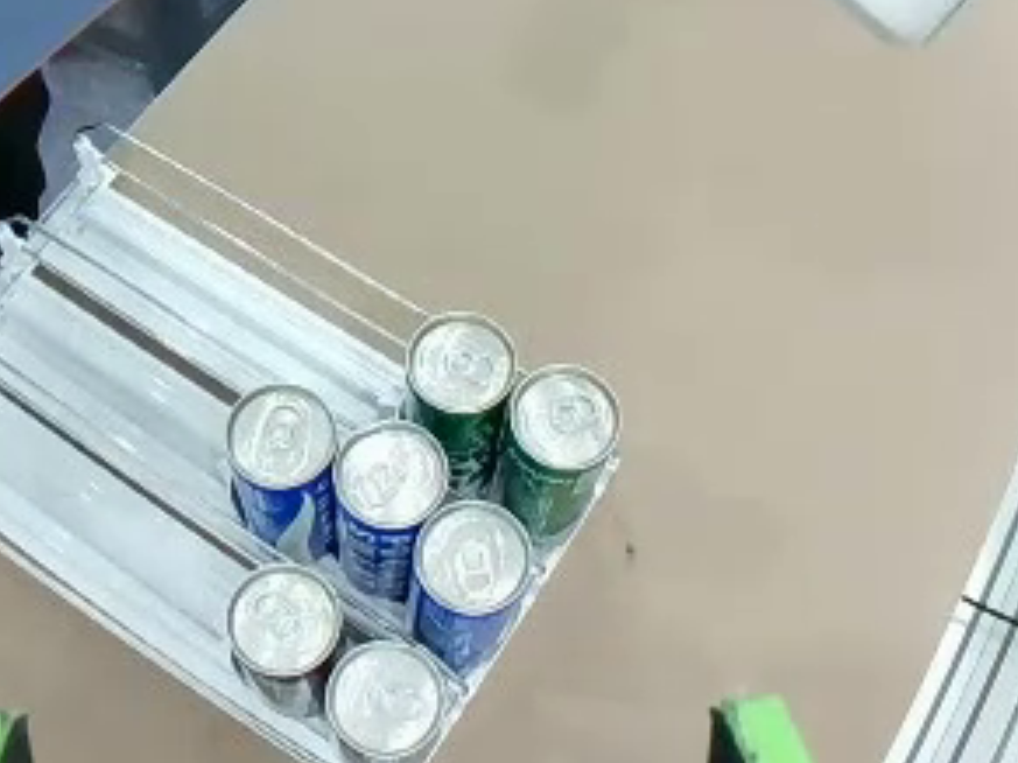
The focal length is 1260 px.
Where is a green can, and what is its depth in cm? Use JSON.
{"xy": [561, 442], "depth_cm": 56.4}
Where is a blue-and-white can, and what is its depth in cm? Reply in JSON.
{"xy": [281, 425], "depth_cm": 56.8}
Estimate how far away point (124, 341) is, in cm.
73.3
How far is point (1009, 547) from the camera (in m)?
0.835
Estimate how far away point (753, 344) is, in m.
0.745
